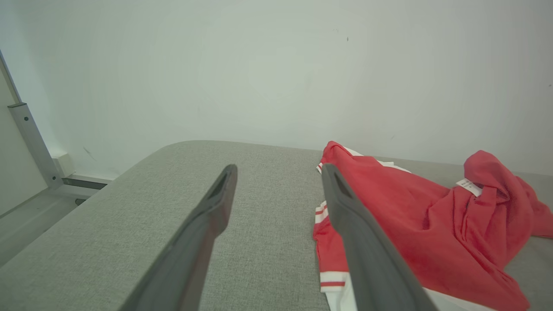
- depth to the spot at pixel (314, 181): 0.35 metres
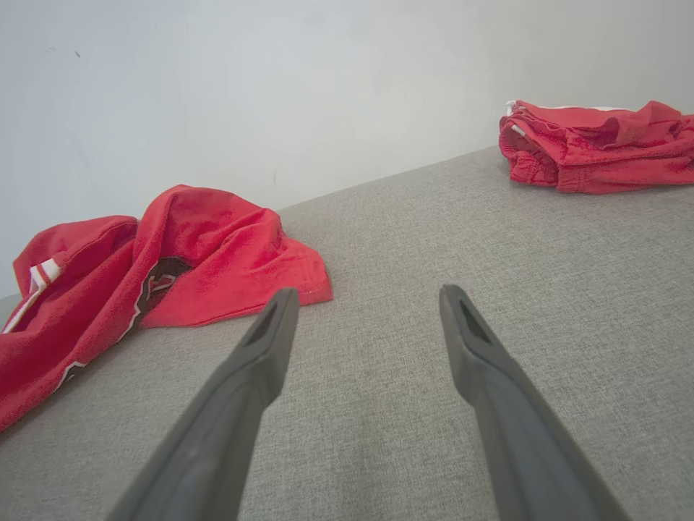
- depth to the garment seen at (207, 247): 0.29 metres
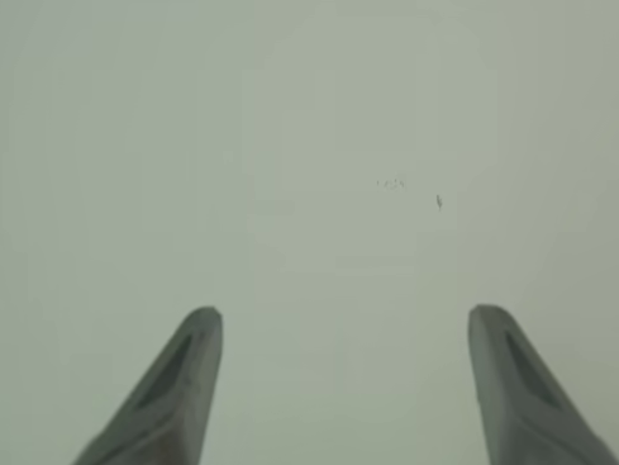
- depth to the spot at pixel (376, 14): 0.46 metres
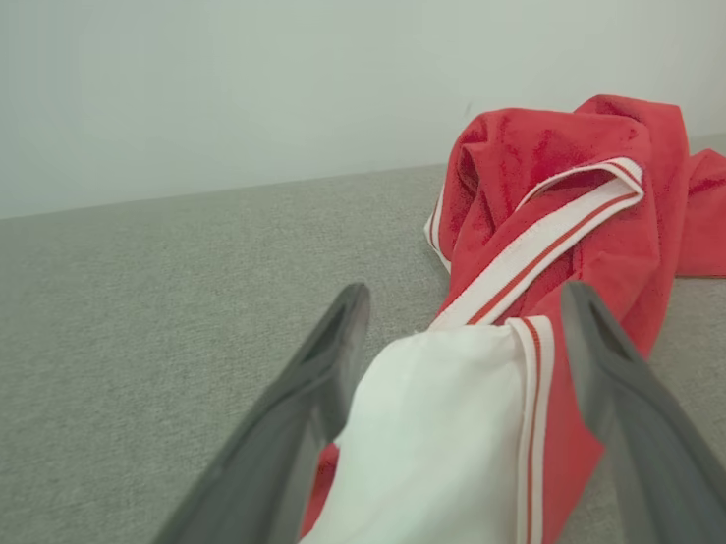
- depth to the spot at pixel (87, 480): 0.19 metres
